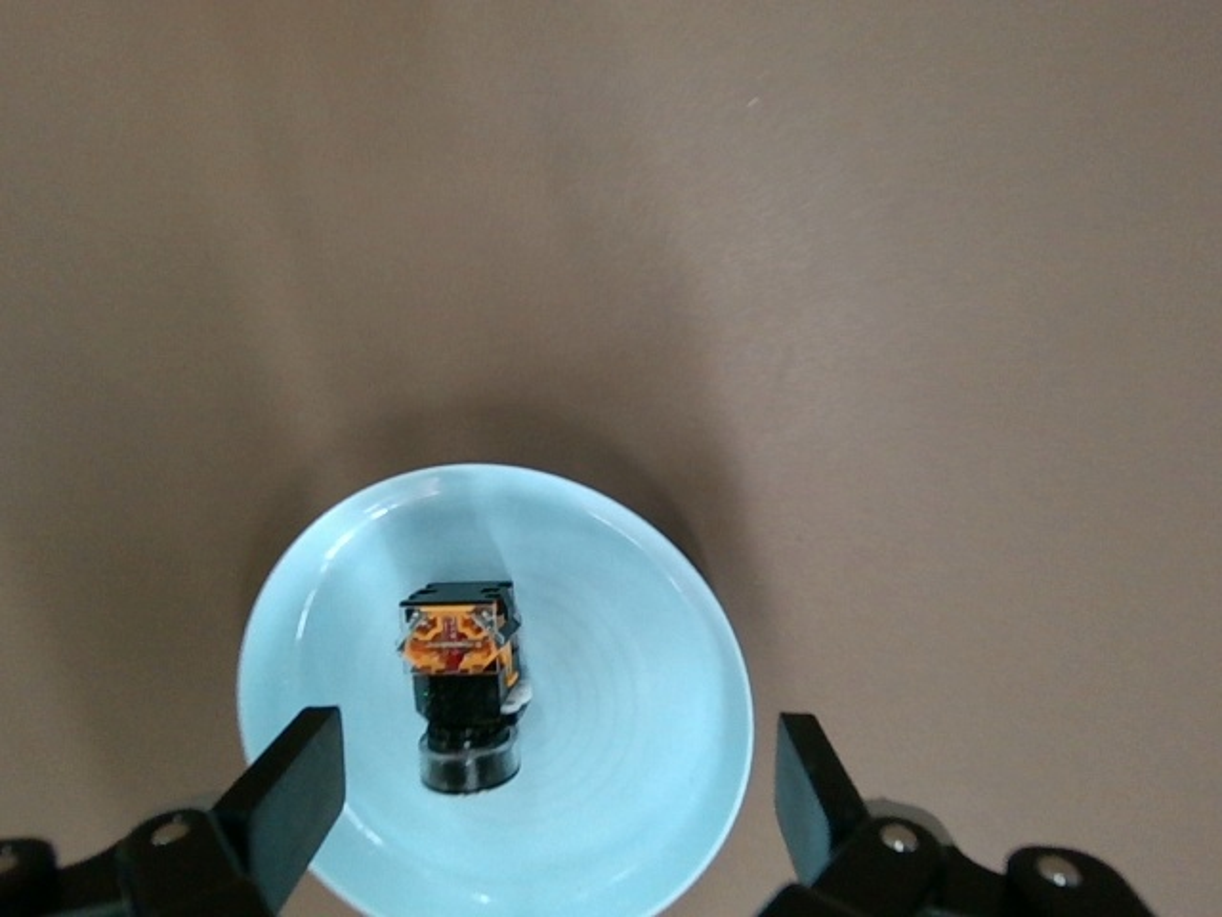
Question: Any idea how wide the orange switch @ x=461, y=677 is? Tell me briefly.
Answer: 4 centimetres or so.

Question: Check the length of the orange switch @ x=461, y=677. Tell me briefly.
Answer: close to 7 centimetres

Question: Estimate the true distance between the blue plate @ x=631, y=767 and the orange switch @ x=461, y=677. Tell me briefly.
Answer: About 8 centimetres.

